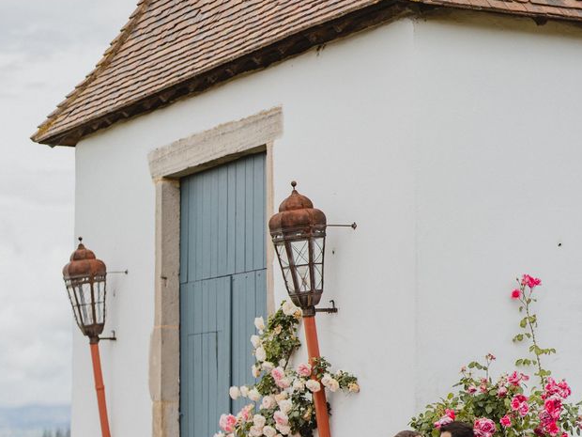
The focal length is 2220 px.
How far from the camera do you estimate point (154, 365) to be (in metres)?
17.5

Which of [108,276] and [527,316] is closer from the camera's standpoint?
[527,316]

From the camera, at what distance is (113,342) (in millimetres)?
18525

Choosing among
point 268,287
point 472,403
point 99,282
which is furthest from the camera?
point 99,282

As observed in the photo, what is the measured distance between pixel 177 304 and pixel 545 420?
17.7ft

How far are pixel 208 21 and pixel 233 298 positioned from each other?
228cm

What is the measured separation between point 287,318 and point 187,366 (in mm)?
2873

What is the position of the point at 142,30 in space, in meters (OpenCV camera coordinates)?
(-1.31, -1.65, 19.47)

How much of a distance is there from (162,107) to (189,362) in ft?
6.69

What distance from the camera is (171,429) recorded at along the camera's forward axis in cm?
1737

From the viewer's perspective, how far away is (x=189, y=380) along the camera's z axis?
17448 mm

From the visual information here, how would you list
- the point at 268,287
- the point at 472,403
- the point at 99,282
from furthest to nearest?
1. the point at 99,282
2. the point at 268,287
3. the point at 472,403

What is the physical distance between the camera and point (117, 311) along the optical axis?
18.5 metres

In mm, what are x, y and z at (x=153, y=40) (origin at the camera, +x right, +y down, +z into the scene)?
(-1158, -1495, 18700)

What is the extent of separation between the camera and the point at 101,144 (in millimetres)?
19298

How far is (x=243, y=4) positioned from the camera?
16.7 metres

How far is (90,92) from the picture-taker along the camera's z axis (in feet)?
64.2

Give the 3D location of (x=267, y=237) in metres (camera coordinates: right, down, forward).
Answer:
(-0.17, 0.13, 15.71)

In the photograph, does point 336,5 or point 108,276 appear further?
point 108,276

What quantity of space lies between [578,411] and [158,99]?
5.08 meters

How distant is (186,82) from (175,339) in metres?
2.19

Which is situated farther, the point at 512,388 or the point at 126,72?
the point at 126,72

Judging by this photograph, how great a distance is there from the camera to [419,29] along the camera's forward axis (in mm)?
13584
